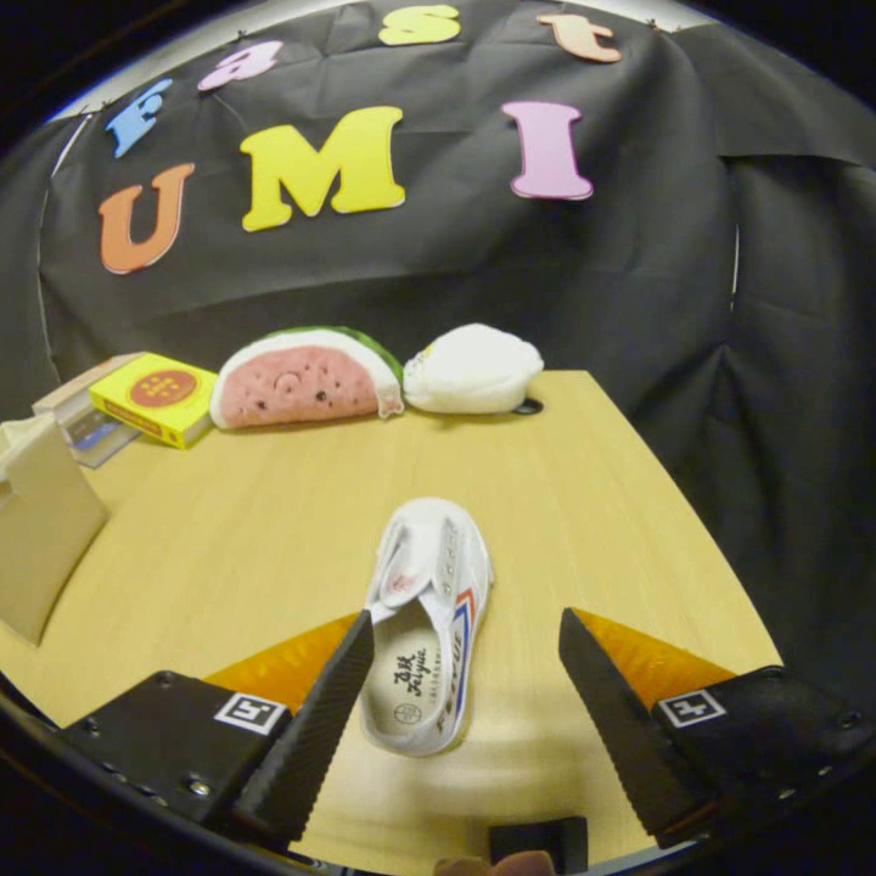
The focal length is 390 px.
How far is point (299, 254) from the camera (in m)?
0.643
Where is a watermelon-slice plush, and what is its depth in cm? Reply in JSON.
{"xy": [305, 380], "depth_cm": 49.3}
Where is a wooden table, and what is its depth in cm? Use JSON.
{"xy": [256, 524], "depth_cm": 34.3}
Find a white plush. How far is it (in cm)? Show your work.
Position in the image: (473, 366)
Opposite edges: (404, 369), (542, 369)
Size in the image = 542 - 404 = 138 px
Actual size ≈ 19.1 cm
Distance = focal length * actual size / size in the image = 390 * 19.1 / 138 = 54.0 cm
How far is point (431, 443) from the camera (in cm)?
50.1
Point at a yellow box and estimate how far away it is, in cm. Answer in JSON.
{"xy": [155, 397], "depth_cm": 48.7}
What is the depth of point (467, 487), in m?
0.411
